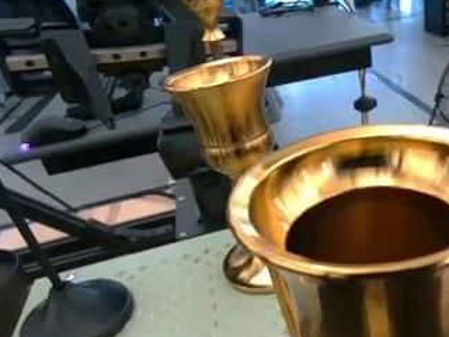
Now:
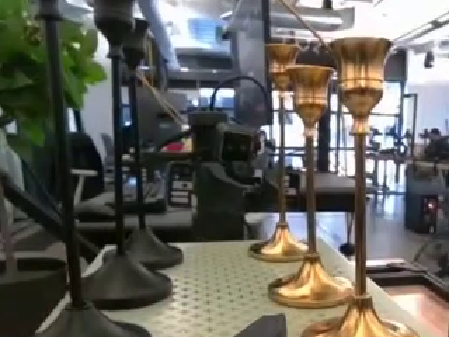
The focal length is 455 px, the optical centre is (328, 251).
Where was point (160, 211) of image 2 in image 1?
[134, 109]
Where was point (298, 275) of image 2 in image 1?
out of view
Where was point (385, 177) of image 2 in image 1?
out of view
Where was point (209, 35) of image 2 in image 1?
out of view
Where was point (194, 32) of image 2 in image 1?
out of view
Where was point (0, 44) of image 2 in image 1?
out of view
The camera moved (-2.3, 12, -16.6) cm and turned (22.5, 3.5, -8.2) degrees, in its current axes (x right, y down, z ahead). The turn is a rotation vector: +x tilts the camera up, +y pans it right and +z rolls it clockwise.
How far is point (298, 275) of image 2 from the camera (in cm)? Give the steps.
Same point in image 1: out of view, so can't triangulate
Estimated depth ≈ 33.6 cm
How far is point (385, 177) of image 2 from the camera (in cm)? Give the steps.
Same point in image 1: out of view, so can't triangulate
Estimated depth ≈ 613.3 cm
